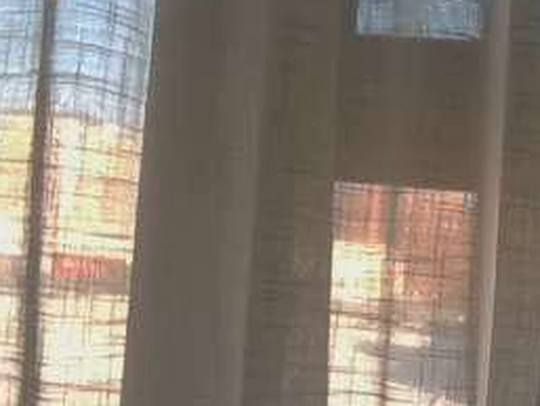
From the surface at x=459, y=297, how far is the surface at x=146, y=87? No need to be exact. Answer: About 79 centimeters.
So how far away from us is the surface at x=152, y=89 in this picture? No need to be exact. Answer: Somewhere near 168 centimeters.
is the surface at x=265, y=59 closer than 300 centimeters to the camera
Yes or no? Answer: Yes
